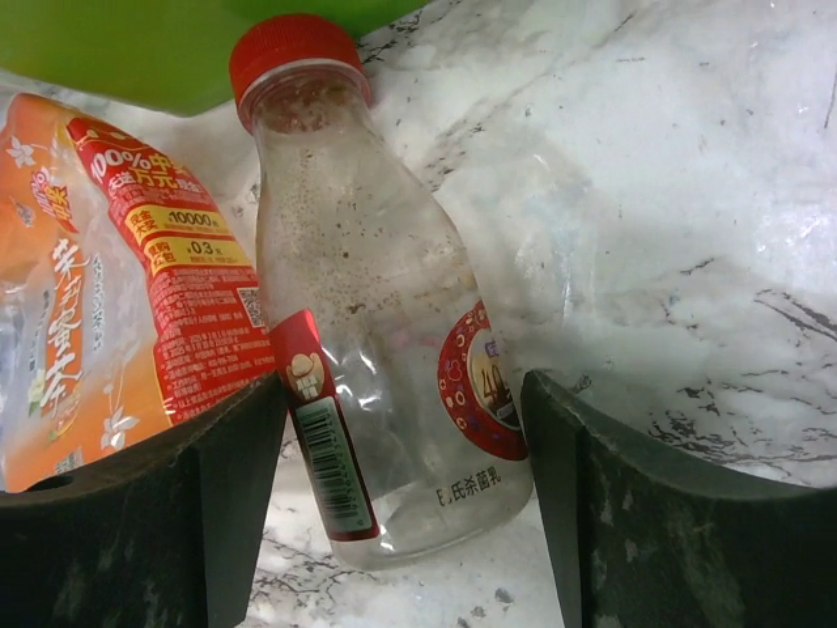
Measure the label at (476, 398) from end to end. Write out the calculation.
True size ~ 3.2 cm
Opposite edges: (455, 326), (493, 454)
Apparent size = sqrt((493 - 455)**2 + (454 - 326)**2) = 134 px
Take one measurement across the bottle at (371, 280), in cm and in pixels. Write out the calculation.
True size ~ 5.7 cm
Opposite edges: (263, 313), (465, 253)
Apparent size = sqrt((465 - 263)**2 + (313 - 253)**2) = 211 px
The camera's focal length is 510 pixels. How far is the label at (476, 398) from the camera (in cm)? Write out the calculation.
Distance = focal length * true size / apparent size = 510 * 3.2 / 134 = 12.2 cm
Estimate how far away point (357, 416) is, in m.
0.126
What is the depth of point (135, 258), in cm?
15.4
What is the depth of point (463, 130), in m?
0.157
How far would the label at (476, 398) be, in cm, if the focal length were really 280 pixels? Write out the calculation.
Distance = focal length * true size / apparent size = 280 * 3.2 / 134 = 6.7 cm
